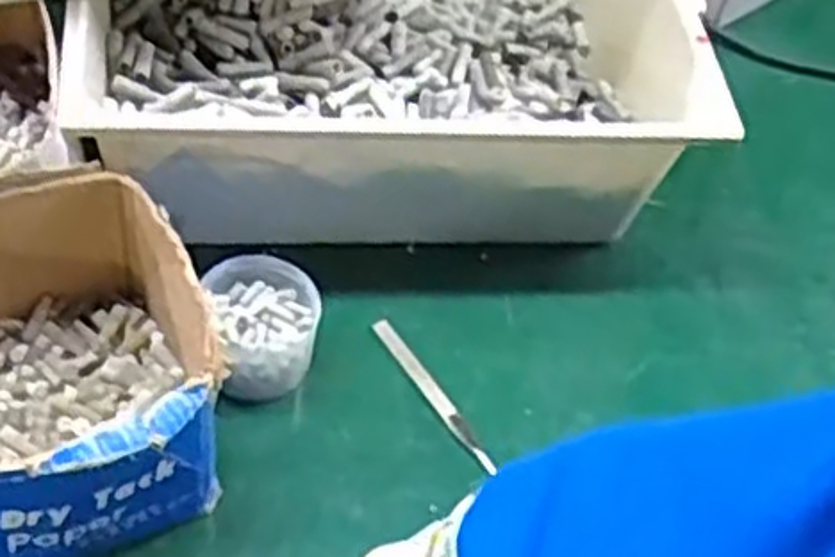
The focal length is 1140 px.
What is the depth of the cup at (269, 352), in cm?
61.5
